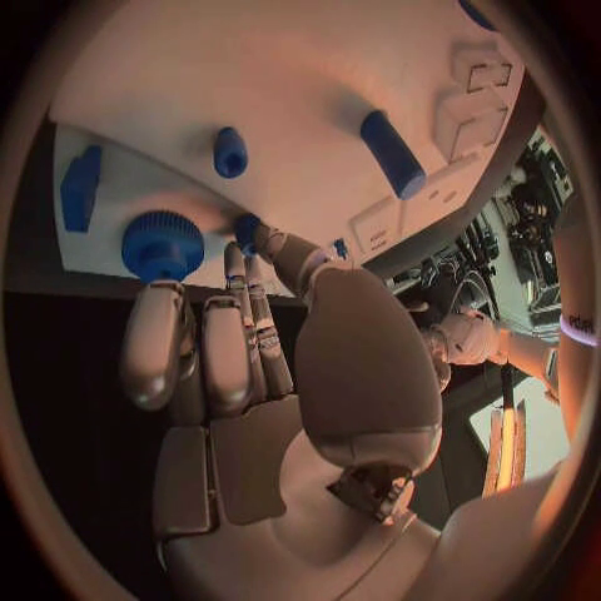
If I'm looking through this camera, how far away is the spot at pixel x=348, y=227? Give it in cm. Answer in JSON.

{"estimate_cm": 18.1}

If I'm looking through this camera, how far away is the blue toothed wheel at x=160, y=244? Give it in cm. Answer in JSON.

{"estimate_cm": 8.5}

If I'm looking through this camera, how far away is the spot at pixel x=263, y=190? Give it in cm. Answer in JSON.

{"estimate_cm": 9.0}

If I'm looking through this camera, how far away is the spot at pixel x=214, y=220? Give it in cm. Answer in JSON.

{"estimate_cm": 10.7}

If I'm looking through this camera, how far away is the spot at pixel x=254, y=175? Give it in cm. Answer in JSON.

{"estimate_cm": 7.9}

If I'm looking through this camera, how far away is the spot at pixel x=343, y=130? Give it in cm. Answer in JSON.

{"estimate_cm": 6.7}

